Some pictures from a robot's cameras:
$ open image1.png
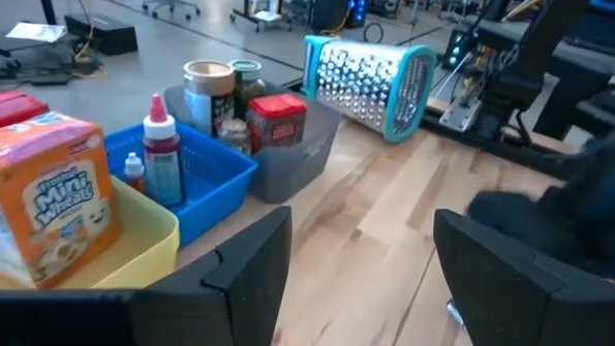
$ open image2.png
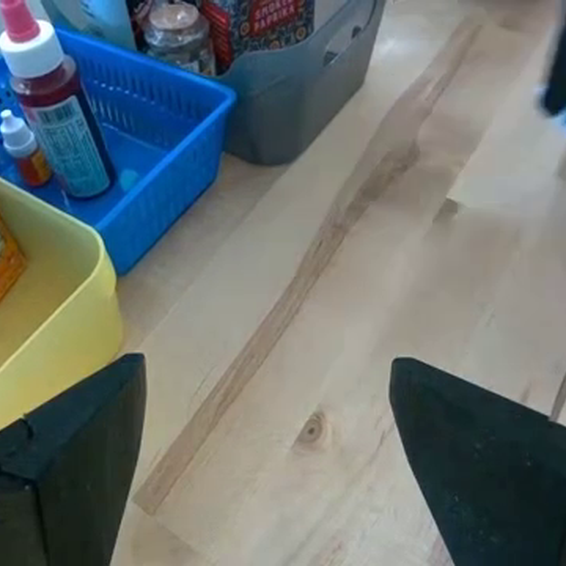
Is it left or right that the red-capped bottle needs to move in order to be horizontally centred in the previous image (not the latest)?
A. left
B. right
B. right
